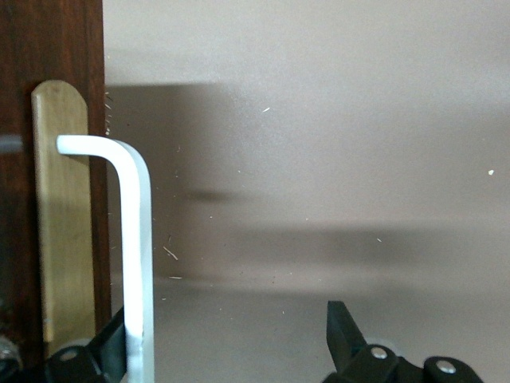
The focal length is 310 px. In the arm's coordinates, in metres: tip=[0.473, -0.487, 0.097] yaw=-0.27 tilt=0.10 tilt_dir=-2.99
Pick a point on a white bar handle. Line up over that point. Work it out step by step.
White bar handle: at (126, 159)
Going straight down, the gripper lands at: (256, 250)
Offset right in the image ≈ -0.035 m
Offset up in the image ≈ 0.082 m
Image right, in the arm's axes = (cos(yaw), sin(yaw)) = (cos(-0.27), sin(-0.27)) = (0.964, -0.267)
Image up, in the arm's axes = (-sin(yaw), cos(yaw)) = (0.267, 0.964)
Move = offset right × image right + offset up × image up = -0.035 × (0.964, -0.267) + 0.082 × (0.267, 0.964) = (-0.012, 0.088) m
Target = tip + move = (0.473, -0.487) + (-0.012, 0.088) = (0.461, -0.399) m
Distance to move = √((-0.012)² + 0.088²) = 0.089 m
Lined up before the move (within 0.02 m)? 0.089 ≥ 0.02, so no
